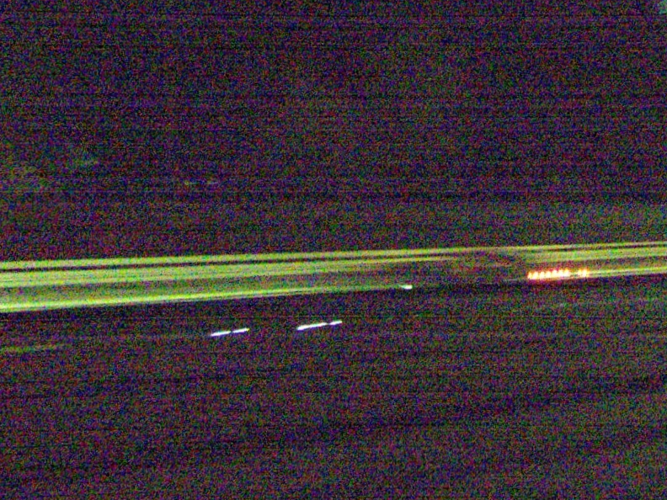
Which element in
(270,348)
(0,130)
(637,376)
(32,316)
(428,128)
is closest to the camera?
(32,316)

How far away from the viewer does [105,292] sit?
243 cm

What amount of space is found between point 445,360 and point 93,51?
80911 mm

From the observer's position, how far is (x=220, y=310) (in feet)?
8.23

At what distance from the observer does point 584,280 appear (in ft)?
10.2

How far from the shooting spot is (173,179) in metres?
67.1

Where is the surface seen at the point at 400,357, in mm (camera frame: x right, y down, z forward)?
(222, 328, 2689)

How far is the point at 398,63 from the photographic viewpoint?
5687 cm

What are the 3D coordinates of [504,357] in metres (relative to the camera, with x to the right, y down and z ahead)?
(0.60, 0.36, 2.88)

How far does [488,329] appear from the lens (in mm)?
2797

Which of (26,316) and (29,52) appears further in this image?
(29,52)

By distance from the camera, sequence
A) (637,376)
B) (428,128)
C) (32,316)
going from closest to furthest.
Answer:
(32,316)
(637,376)
(428,128)

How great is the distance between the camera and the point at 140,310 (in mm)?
2471

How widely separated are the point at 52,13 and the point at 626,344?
276ft

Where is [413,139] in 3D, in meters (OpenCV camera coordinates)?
(5.74, -7.62, 58.63)

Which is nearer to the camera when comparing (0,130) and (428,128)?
(0,130)

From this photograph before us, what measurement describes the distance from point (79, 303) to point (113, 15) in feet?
273

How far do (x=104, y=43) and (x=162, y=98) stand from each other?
6.99 metres

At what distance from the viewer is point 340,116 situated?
49.1 metres

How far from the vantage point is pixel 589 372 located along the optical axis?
3.02m

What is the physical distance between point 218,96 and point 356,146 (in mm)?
32890

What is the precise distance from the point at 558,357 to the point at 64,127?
73.3 meters

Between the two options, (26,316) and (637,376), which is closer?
(26,316)
